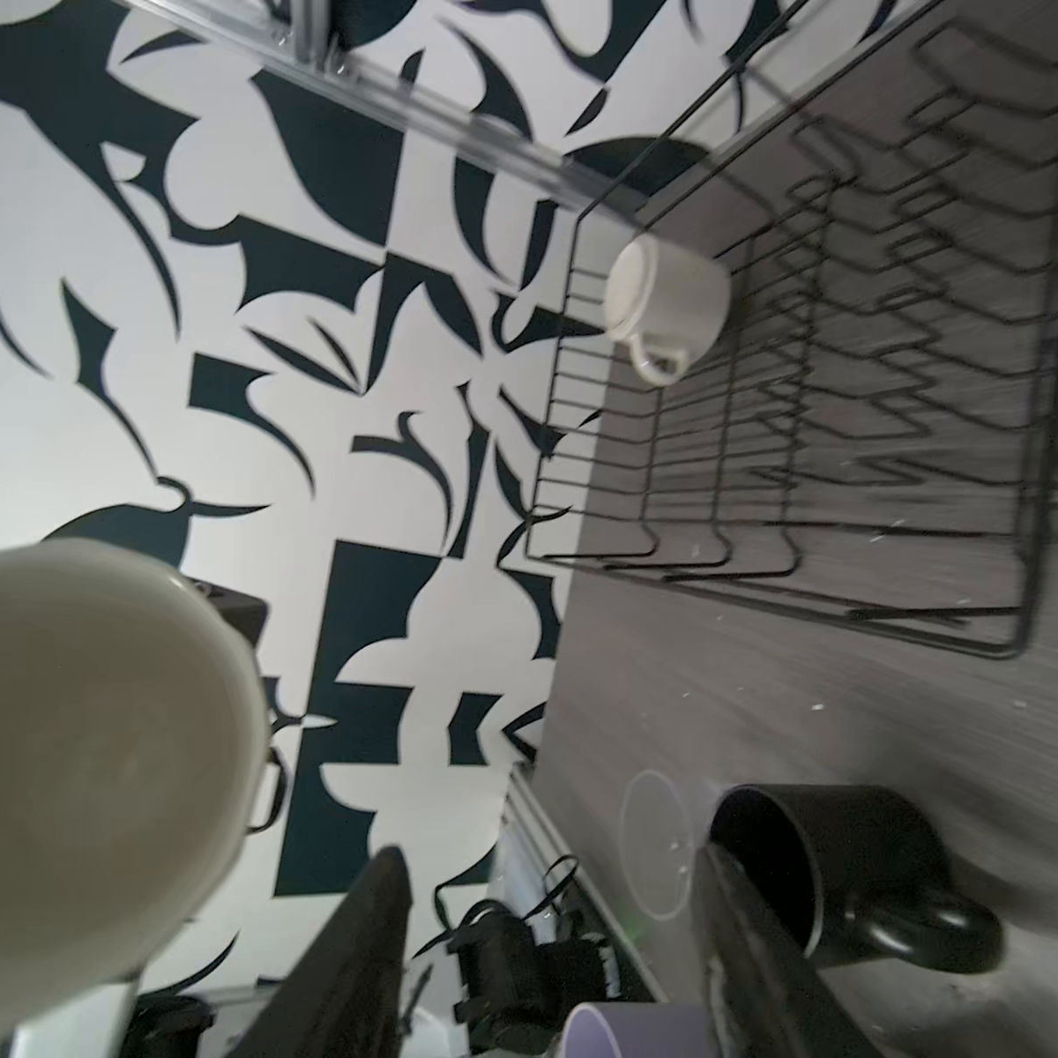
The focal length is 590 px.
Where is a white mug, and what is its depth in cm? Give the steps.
Location: (664, 293)
Edges: (605, 289), (718, 337)
Apparent size = √((718 − 605)² + (337 − 289)²) = 123 px
Physical size ≈ 10.5 cm
Depth = focal length × physical size / apparent size = 590 × 10.5 / 123 = 50.4 cm
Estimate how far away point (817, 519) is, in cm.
41.5
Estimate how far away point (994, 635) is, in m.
0.305
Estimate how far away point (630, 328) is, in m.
0.492
